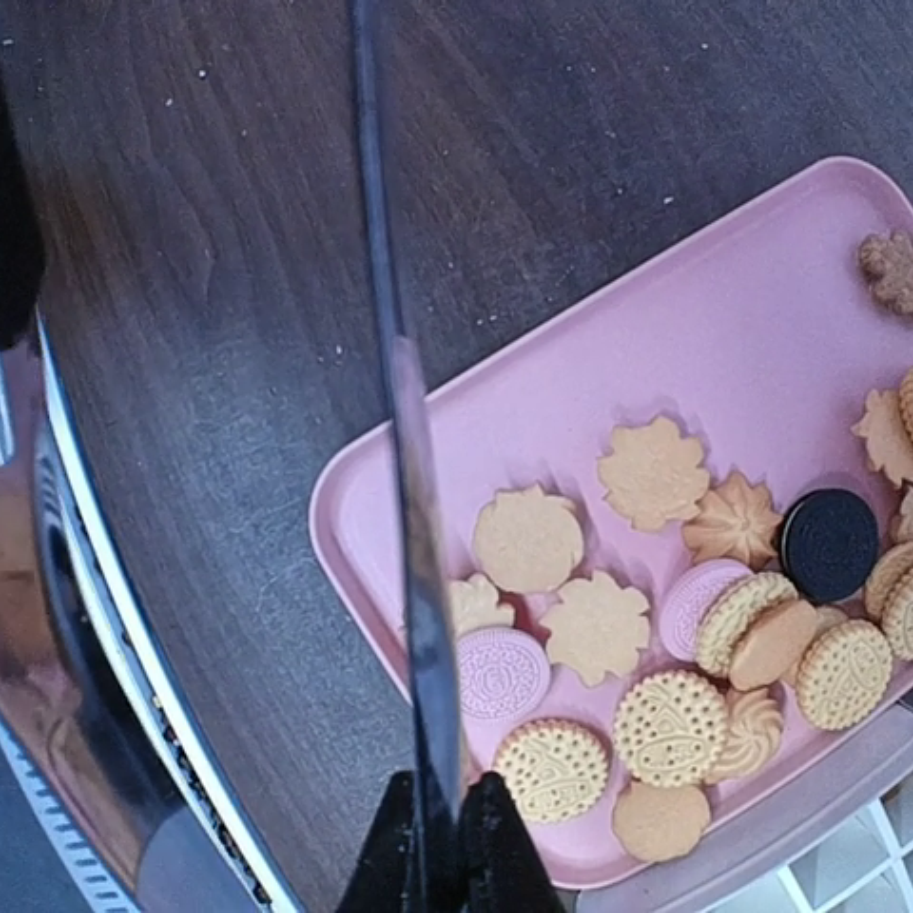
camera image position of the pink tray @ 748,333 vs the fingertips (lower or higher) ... higher
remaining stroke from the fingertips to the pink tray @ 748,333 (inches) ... 7.1
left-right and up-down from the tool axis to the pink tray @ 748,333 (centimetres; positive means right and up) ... (12.6, 3.4)
